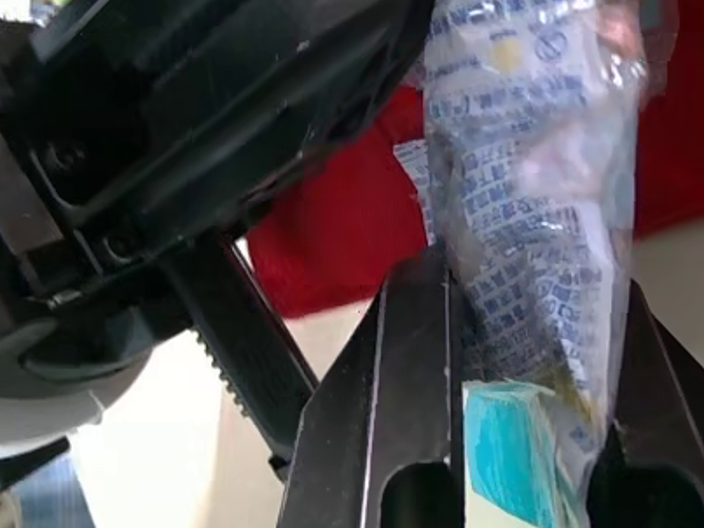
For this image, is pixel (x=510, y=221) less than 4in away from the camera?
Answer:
Yes
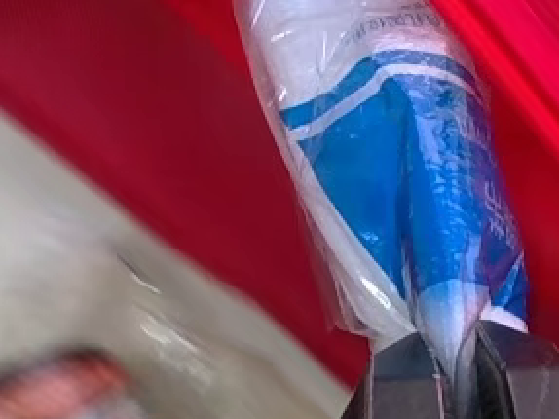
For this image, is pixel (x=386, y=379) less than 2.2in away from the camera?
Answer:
No
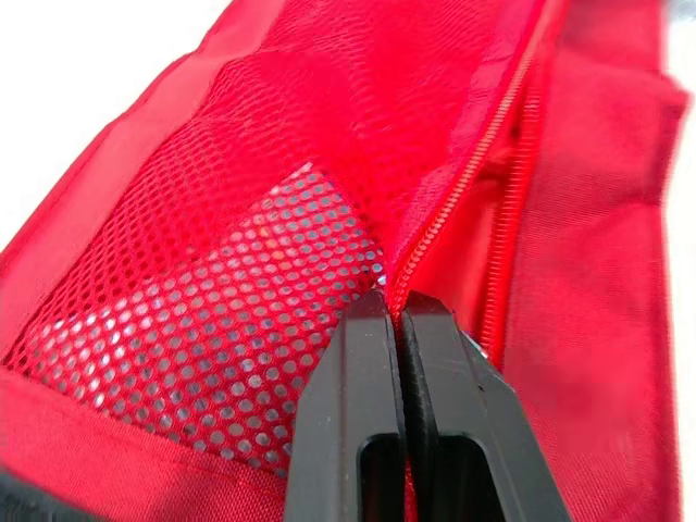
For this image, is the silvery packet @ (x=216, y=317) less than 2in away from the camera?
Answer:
No
